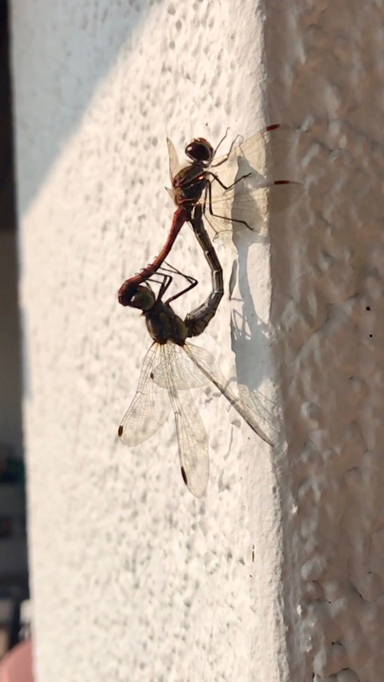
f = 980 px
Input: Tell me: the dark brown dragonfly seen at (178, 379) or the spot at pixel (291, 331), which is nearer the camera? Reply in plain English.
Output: That's the spot at pixel (291, 331).
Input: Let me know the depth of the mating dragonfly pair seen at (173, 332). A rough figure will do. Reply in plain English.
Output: Around 17 centimeters.
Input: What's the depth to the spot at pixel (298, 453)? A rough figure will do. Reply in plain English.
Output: That's 15 centimeters.
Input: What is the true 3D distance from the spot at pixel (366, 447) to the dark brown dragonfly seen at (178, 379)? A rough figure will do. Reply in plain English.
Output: I'd say 4 centimeters.
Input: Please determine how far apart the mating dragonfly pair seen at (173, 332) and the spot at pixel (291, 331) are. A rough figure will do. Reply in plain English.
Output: Close to 3 centimeters.
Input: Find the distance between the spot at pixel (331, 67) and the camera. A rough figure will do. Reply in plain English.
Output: That's 15 centimeters.
